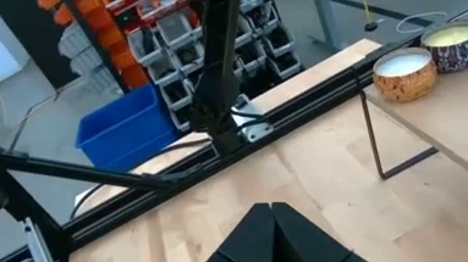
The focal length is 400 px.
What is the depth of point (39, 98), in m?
4.720
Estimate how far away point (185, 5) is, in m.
2.173
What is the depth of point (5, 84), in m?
4.963
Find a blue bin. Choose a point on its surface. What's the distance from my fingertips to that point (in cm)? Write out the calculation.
Where the fingertips would meet: pixel (268, 218), depth ≈ 10.9 cm
Blue bin: pixel (126, 131), depth ≈ 222.1 cm
Forward = object depth - fingertip depth = 222.1 - 10.9 = 211.2 cm
Right of the fingertips ≈ -59.3 cm
Down from the fingertips ≈ -13.4 cm
Total distance = sqrt(forward^2 + right^2 + down^2) = sqrt(211.2^2 + (-59.3)^2 + (-13.4)^2) = 219.8 cm
